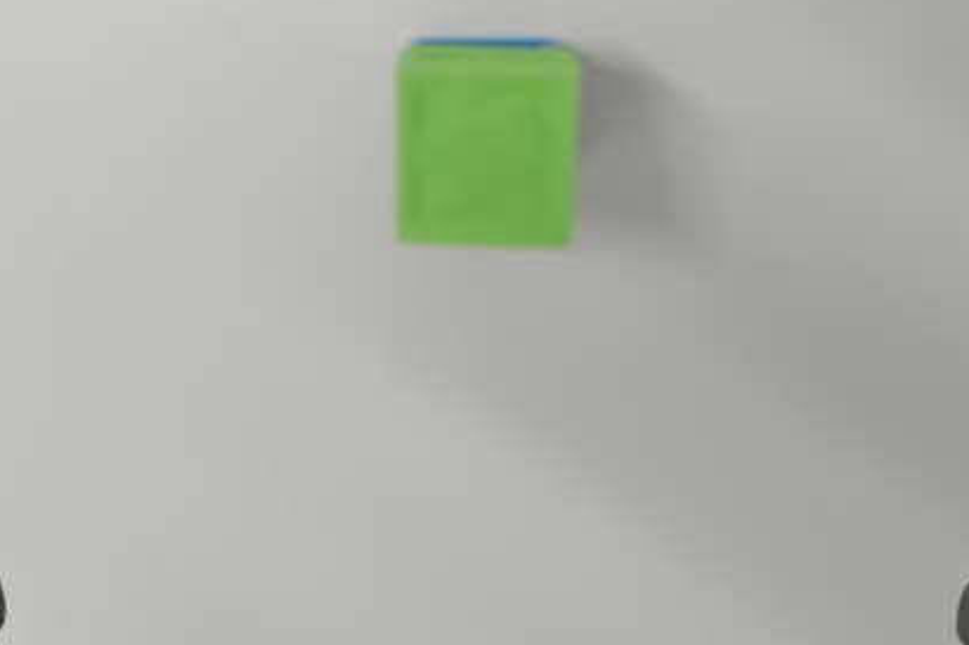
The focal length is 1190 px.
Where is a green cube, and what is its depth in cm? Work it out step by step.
Position in the image: (483, 105)
Edge pixels: (400, 142), (575, 142)
Apparent span = 575 - 400 = 175 px
Real span: about 5.2 cm
Distance = focal length * real span / apparent span = 1190 * 5.2 / 175 = 35.4 cm
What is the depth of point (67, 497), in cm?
49.9
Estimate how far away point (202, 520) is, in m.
0.50
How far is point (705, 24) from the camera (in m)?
0.45
